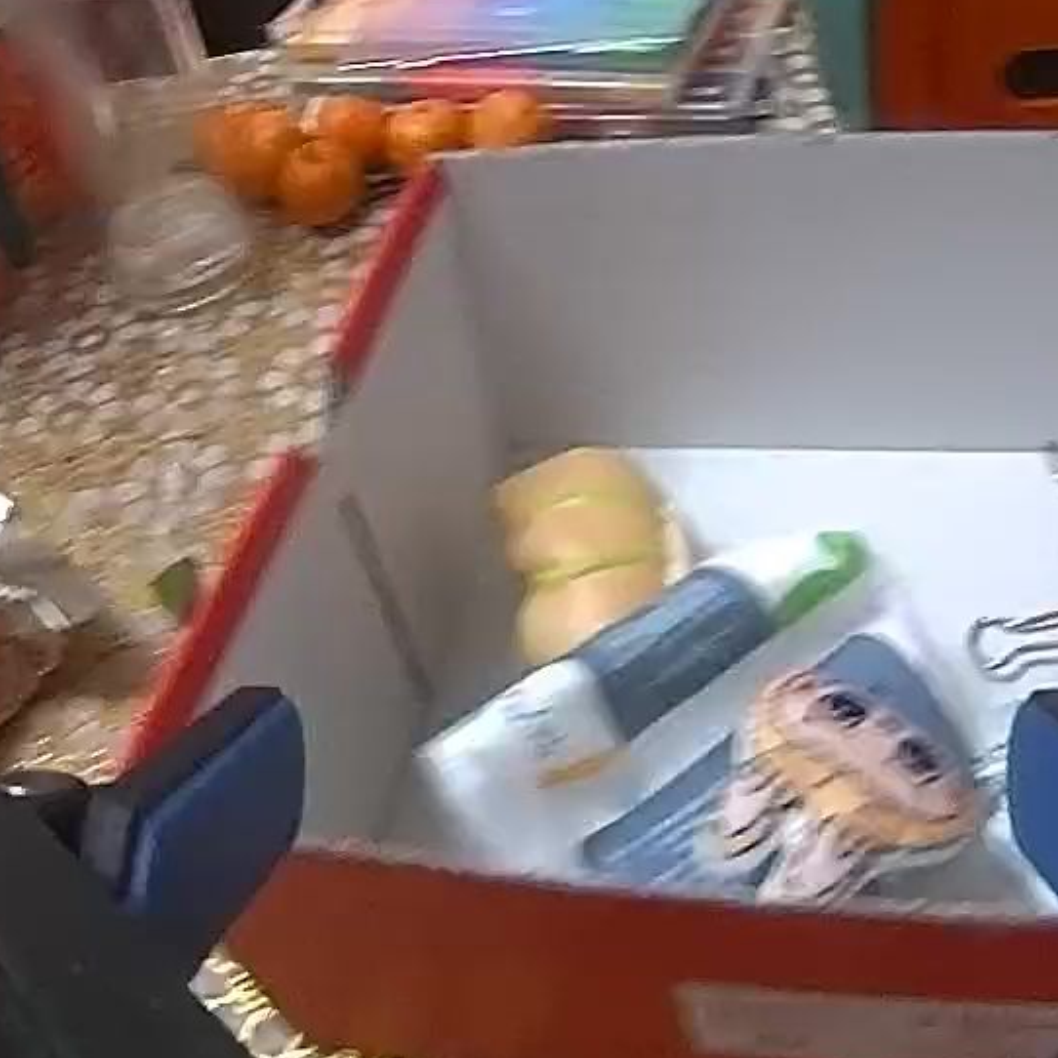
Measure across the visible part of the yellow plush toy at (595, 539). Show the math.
True size ≈ 4.1 cm
Endpoints: (514, 575), (666, 508)
Apparent size = √((666 − 514)² + (575 − 508)²) = 166 px
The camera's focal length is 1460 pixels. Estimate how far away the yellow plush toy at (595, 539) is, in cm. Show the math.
Distance from the camera = focal length × true size / apparent size = 1460 × 4.1 / 166 = 36.1 cm
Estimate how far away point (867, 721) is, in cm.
29.3
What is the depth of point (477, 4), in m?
0.597
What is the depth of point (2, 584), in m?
0.382
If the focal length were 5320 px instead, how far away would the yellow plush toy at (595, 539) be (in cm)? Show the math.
Distance from the camera = focal length × true size / apparent size = 5320 × 4.1 / 166 = 131.4 cm
